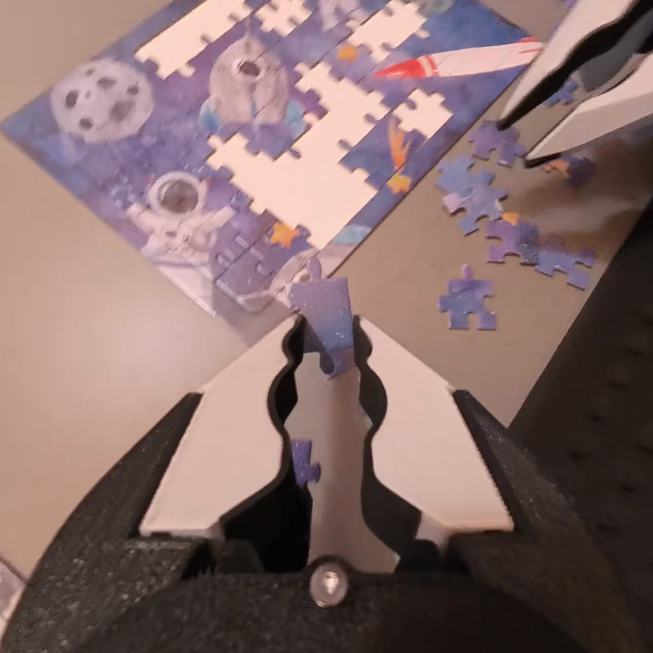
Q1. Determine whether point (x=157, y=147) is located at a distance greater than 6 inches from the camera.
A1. yes

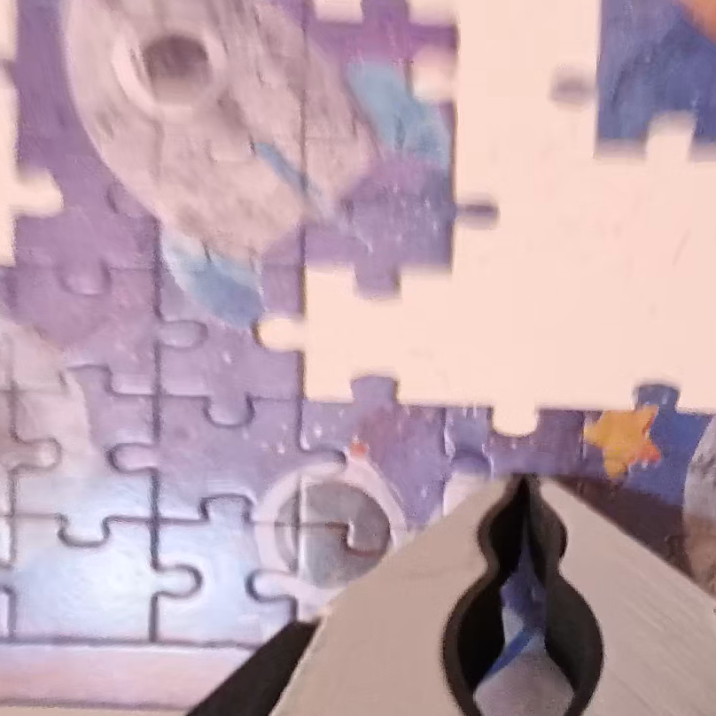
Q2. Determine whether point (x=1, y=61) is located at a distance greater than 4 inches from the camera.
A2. yes

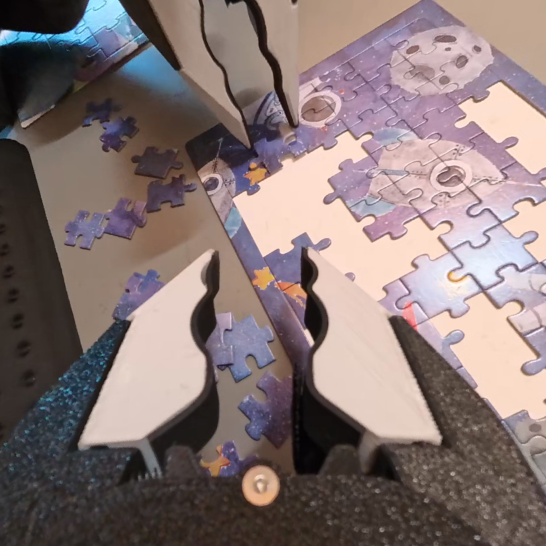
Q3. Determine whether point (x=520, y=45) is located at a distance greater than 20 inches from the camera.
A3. no

